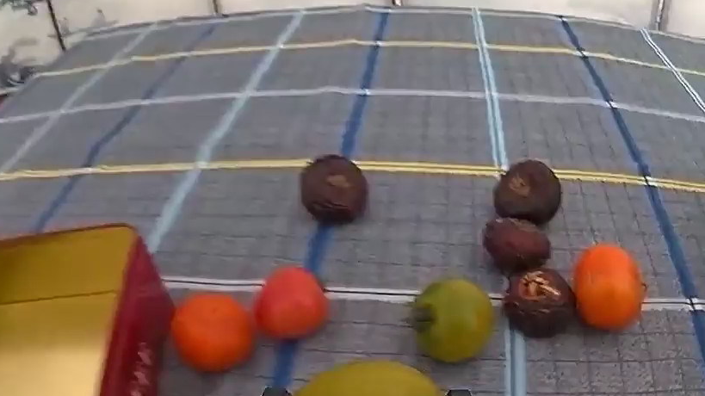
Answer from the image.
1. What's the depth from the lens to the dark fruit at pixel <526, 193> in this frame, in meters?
Approximately 0.280 m.
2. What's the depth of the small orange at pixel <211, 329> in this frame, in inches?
That's 8.7 in.
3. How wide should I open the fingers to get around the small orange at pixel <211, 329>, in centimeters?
Somewhere near 3.7 cm.
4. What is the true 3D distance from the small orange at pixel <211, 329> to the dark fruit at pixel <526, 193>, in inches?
They're about 7.1 in apart.
